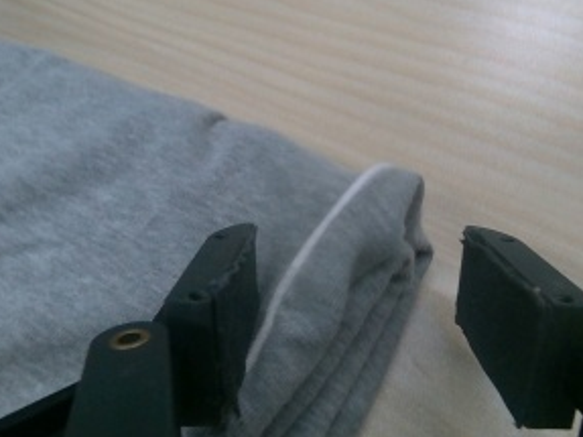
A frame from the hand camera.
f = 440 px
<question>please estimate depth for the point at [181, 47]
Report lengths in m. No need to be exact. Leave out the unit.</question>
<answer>0.19</answer>
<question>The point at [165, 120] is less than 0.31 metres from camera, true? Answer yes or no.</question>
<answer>yes</answer>
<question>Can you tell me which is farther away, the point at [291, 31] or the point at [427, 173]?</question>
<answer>point at [291, 31]</answer>
